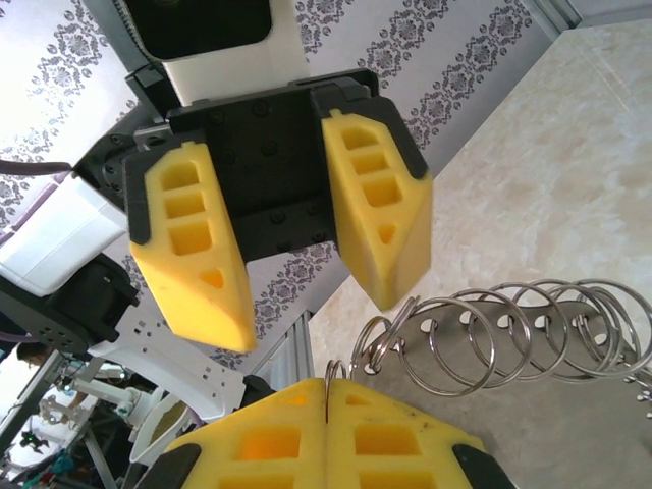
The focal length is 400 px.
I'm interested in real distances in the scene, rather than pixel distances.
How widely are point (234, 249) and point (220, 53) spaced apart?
75mm

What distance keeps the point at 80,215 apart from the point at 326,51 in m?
0.530

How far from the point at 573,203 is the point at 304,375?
507 mm

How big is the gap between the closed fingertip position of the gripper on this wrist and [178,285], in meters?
0.046

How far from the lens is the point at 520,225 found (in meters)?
0.494

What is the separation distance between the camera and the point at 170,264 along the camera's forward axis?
0.103 meters

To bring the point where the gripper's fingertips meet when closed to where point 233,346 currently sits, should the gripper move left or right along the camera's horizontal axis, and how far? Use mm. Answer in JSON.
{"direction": "left", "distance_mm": 25}

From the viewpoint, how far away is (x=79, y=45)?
636 millimetres

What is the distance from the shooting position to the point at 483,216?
22.25 inches

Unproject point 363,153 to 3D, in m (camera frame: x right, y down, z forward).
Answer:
(0.011, -0.029, 0.122)

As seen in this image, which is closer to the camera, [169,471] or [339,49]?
[169,471]

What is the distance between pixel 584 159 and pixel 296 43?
0.450m

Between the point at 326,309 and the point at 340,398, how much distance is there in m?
0.730

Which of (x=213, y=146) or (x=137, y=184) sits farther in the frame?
(x=213, y=146)

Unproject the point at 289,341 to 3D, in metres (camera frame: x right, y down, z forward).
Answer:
(-0.078, 0.199, 0.860)

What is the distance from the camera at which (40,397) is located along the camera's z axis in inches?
37.05

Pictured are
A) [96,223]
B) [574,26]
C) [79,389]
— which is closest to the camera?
[96,223]

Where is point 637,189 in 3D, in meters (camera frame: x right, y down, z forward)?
(0.306, -0.058, 0.390)

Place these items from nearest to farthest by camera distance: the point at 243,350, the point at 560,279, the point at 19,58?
the point at 243,350 < the point at 560,279 < the point at 19,58

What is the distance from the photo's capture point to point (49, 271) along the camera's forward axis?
0.346 m

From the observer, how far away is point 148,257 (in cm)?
10.4

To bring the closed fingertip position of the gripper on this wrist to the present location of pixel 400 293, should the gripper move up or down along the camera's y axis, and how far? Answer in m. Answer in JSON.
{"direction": "up", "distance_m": 0.023}

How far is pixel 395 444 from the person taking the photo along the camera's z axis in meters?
0.072

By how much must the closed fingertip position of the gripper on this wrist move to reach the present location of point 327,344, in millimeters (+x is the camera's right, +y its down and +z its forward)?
(2, 137, 626)

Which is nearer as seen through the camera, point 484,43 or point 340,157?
point 340,157

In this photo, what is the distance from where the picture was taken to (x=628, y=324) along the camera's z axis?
30.7cm

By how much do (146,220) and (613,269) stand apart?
0.404 m
